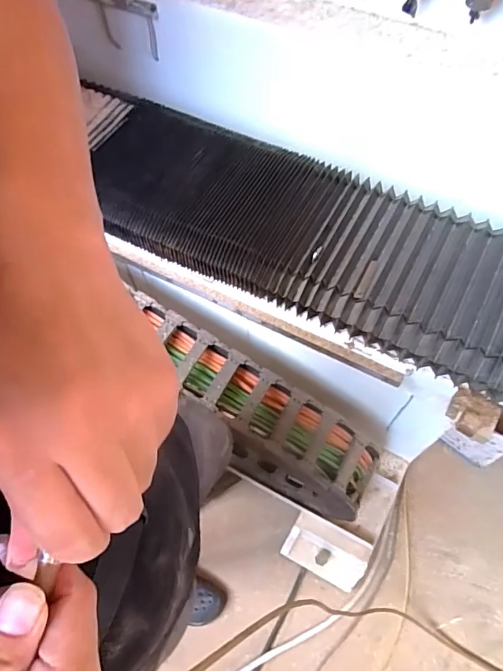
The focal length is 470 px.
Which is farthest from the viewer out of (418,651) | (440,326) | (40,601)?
(418,651)

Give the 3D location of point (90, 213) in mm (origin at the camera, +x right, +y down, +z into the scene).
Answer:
(-78, -57, 229)

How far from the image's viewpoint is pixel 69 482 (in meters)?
0.161

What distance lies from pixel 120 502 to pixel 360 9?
51.19 inches

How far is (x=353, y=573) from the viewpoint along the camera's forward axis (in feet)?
4.041

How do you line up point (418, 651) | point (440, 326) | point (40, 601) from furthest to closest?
point (418, 651)
point (440, 326)
point (40, 601)

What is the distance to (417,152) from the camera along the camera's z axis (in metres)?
1.261

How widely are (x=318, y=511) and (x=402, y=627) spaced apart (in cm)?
47.0

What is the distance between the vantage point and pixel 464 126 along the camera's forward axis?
113.8 centimetres

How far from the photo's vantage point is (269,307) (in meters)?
1.017

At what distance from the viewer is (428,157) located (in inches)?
47.65

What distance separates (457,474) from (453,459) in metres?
0.050

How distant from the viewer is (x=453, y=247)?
987 mm

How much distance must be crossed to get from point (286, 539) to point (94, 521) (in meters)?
1.210

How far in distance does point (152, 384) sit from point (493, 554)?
1554 mm

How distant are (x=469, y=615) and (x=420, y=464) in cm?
43.8

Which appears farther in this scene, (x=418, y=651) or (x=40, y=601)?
(x=418, y=651)

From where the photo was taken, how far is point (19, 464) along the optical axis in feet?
0.515

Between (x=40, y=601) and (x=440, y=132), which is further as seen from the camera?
(x=440, y=132)

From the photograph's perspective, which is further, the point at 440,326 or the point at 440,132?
the point at 440,132

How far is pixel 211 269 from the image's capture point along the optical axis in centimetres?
100.9

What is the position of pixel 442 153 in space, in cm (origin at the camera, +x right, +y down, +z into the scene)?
(45.9, -43.0, 118.2)

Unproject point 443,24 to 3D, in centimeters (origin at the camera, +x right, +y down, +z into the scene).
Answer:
(41.7, -66.8, 109.1)
